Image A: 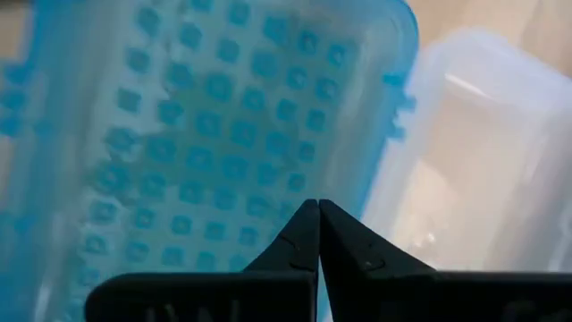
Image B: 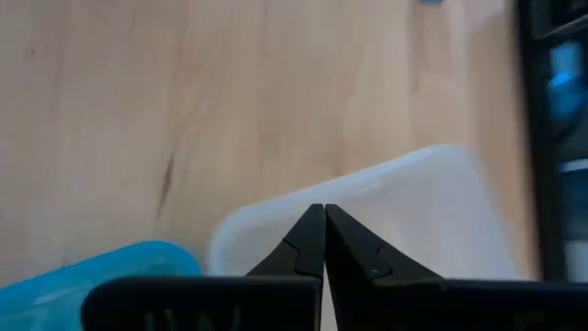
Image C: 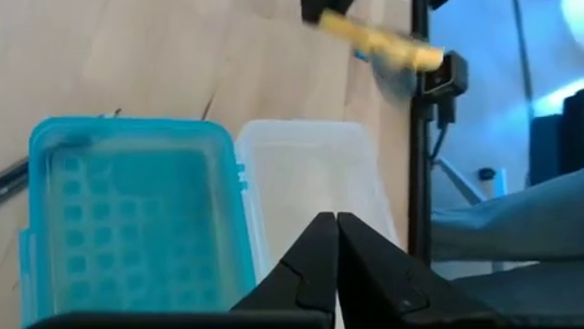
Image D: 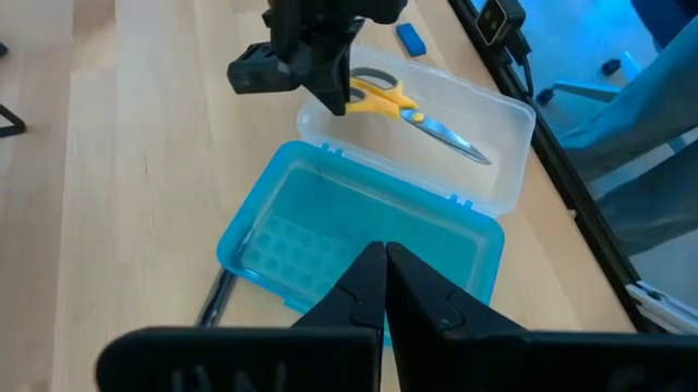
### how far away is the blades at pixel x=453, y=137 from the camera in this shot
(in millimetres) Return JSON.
{"answer_mm": 349}

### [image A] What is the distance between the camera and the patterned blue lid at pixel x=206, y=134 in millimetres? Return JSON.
{"answer_mm": 136}

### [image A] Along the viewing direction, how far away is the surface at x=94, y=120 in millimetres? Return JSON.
{"answer_mm": 123}

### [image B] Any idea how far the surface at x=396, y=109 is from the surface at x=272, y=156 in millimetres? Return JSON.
{"answer_mm": 84}

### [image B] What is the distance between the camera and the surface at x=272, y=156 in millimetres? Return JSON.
{"answer_mm": 157}

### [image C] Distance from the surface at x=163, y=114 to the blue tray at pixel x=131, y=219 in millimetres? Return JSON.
{"answer_mm": 88}

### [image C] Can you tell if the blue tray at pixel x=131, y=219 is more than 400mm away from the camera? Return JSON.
{"answer": false}

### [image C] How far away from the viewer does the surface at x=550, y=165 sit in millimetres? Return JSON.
{"answer_mm": 1150}

